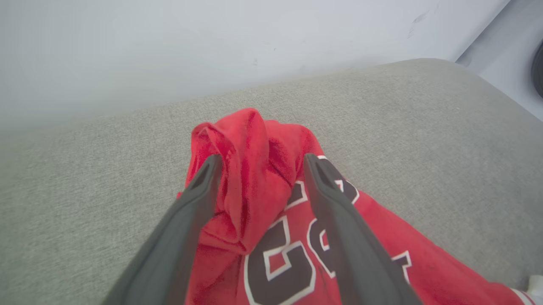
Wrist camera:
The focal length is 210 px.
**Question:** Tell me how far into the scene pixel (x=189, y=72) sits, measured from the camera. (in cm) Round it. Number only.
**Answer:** 36

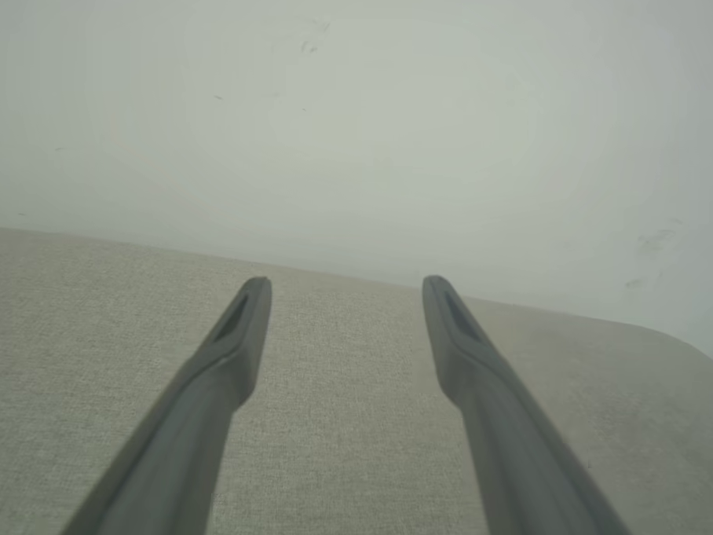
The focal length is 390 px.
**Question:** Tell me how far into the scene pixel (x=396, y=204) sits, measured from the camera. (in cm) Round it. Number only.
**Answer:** 64

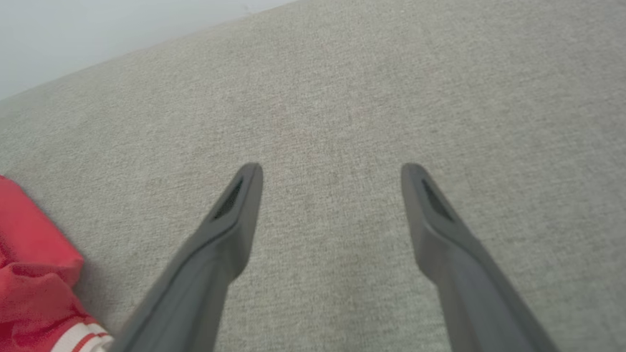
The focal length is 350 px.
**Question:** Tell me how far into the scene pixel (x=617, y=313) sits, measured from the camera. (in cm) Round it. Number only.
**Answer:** 12

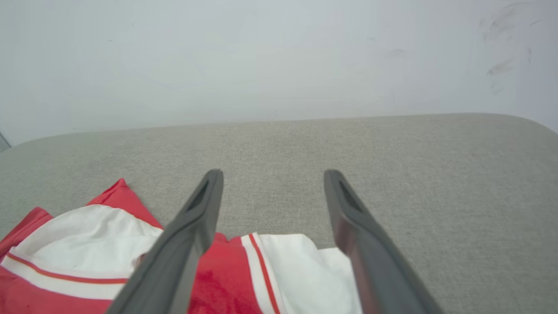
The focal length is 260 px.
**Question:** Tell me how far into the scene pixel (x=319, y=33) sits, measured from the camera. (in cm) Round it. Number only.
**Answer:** 53

